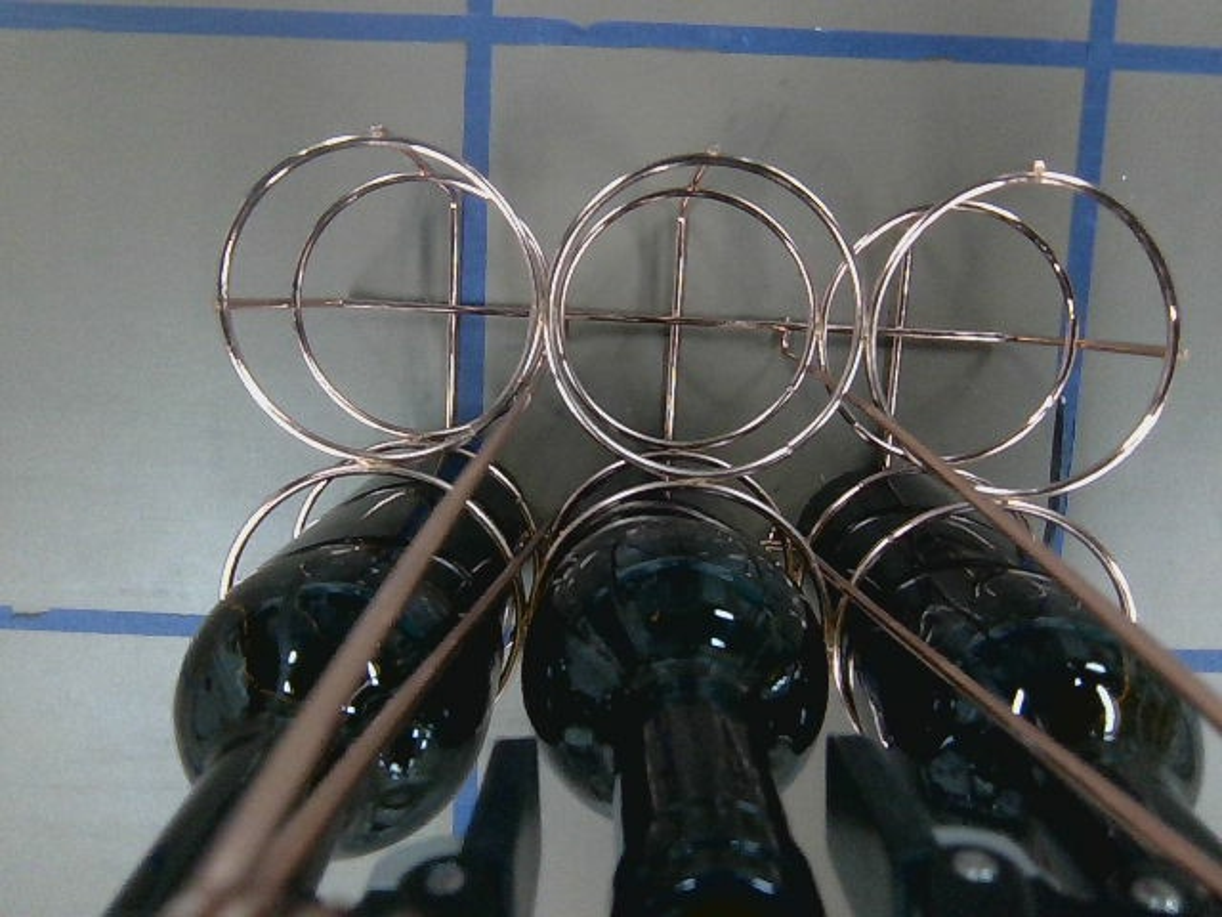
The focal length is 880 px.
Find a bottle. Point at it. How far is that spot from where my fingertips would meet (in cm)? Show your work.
Where the fingertips would meet: at (682, 784), depth ≈ 16.0 cm
Bottle: at (676, 660), depth ≈ 18.0 cm
Ahead = object depth - fingertip depth = 18.0 - 16.0 = 2.0 cm
Right of the fingertips ≈ 0.0 cm
Down from the fingertips ≈ -1.8 cm
Total distance = sqrt(ahead^2 + right^2 + down^2) = sqrt(2.0^2 + 0.0^2 + (-1.8)^2) = 2.7 cm
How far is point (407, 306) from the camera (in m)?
0.342
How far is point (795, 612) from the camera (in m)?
0.205
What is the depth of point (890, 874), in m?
0.111
